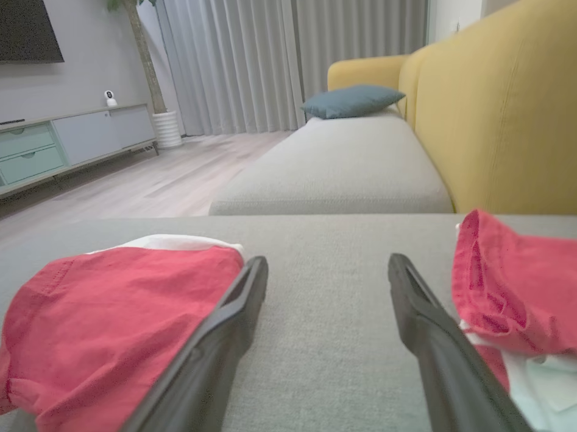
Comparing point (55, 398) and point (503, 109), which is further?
point (503, 109)

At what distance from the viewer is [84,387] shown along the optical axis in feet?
0.57

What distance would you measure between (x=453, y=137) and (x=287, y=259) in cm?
55.9

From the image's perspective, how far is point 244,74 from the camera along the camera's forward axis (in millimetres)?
3838

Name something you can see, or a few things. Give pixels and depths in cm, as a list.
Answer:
- garment (110, 320): 21.5 cm

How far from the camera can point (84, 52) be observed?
9.319 feet

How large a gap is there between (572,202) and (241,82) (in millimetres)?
3925

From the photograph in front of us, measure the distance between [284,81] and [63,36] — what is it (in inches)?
81.76

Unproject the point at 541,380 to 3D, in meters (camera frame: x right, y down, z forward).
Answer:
(0.149, 0.097, 0.150)

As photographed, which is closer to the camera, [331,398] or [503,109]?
[331,398]

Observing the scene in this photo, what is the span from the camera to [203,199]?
180.7 centimetres

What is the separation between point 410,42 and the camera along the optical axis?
3207mm

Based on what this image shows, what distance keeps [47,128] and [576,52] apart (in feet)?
9.01

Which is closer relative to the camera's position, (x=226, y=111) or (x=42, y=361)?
(x=42, y=361)

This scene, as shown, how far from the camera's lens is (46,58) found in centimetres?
247.0

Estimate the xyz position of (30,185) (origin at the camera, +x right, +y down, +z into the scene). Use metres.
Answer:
(-1.696, -0.198, 2.148)

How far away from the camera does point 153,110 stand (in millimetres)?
3601

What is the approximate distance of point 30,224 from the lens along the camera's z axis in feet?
5.83
